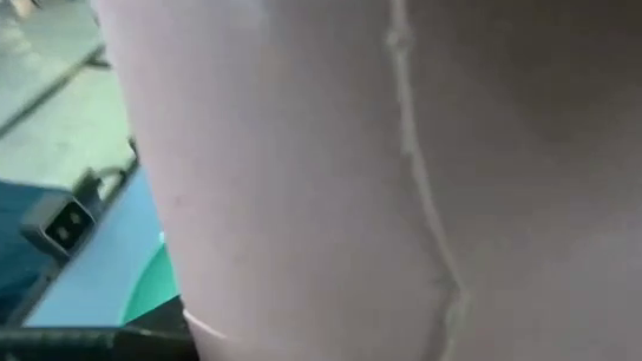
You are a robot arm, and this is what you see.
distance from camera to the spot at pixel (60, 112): 1699 millimeters
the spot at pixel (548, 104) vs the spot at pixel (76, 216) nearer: the spot at pixel (548, 104)
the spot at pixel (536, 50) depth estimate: 41 millimeters
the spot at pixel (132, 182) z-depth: 428 millimeters
